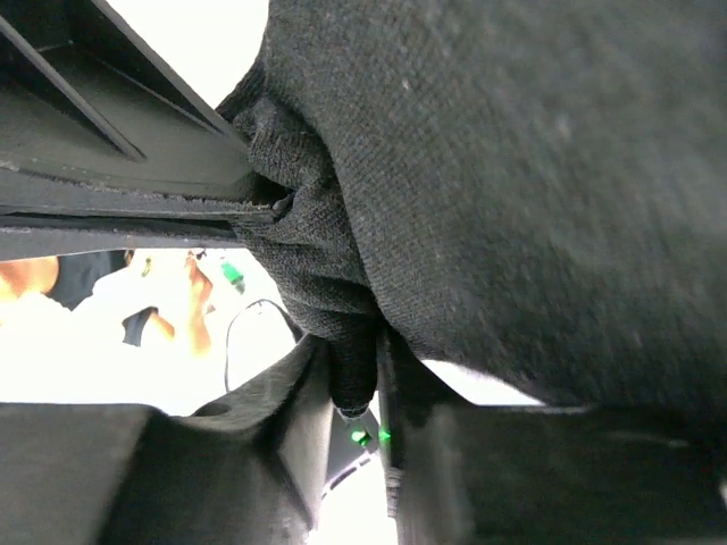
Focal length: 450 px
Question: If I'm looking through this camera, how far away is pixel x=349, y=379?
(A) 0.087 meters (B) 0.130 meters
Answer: (B)

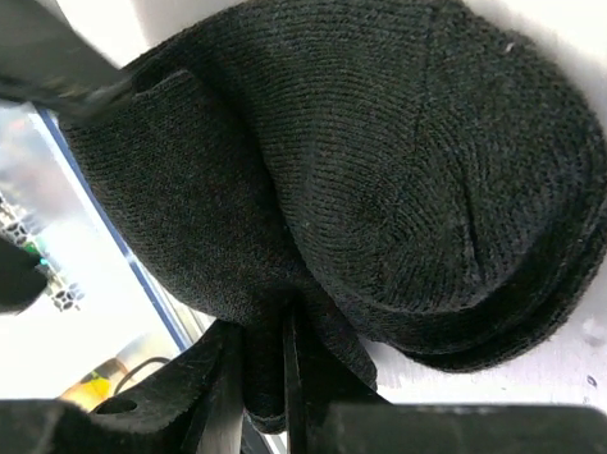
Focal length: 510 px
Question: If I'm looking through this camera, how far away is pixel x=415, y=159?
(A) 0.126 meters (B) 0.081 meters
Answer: (B)

